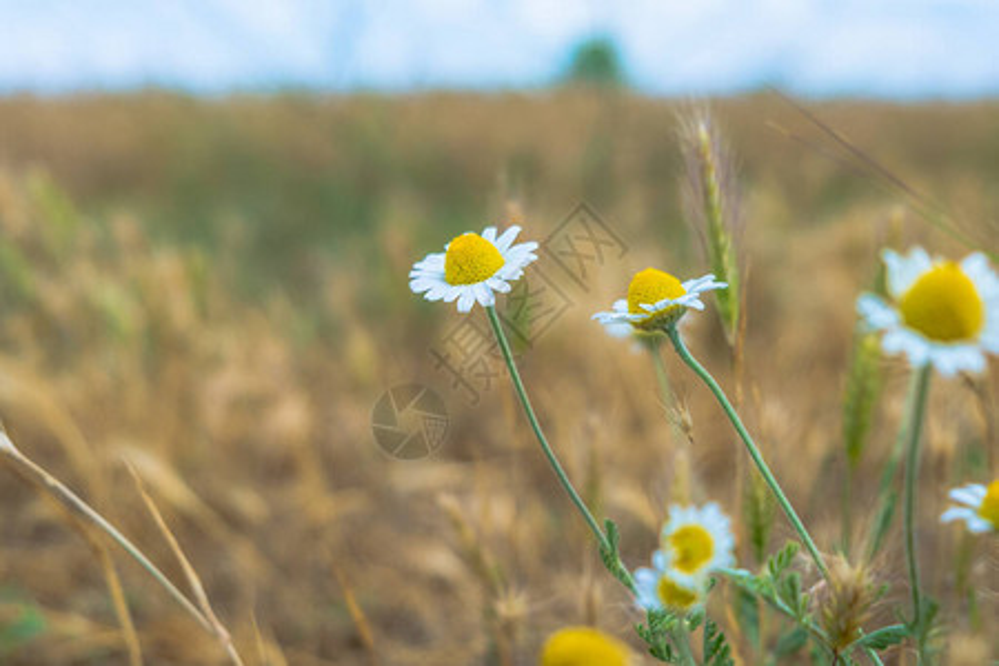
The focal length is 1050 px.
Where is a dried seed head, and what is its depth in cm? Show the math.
Location: (846, 602)
Edge pixels: (838, 649), (853, 564)
Size in the image = sqrt((853 - 838)^2 + (649 - 564)^2) = 86 px
True size ≈ 1.4 cm
Distance from the camera = focal length * true size / size in the image = 1050 * 1.4 / 86 = 17.1 cm
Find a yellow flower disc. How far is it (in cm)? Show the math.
Location: (944, 305)
Edge pixels: (904, 294), (984, 316)
Size in the image = sqrt((984 - 904)^2 + (316 - 294)^2) = 83 px
True size ≈ 1.2 cm
Distance from the camera = focal length * true size / size in the image = 1050 * 1.2 / 83 = 15.2 cm
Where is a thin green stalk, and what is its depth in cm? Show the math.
Location: (542, 440)
Edge pixels: (487, 307), (629, 587)
Size in the image = sqrt((629 - 487)^2 + (587 - 307)^2) = 314 px
True size ≈ 5.4 cm
Distance from the camera = focal length * true size / size in the image = 1050 * 5.4 / 314 = 18.1 cm
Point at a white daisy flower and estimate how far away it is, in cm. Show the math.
Location: (473, 269)
Edge pixels: (409, 287), (536, 247)
Size in the image = sqrt((536 - 409)^2 + (287 - 247)^2) = 133 px
True size ≈ 2.4 cm
Distance from the camera = focal length * true size / size in the image = 1050 * 2.4 / 133 = 18.9 cm
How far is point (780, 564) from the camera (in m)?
0.178
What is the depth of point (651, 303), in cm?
17.6
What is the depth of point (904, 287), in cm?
15.7
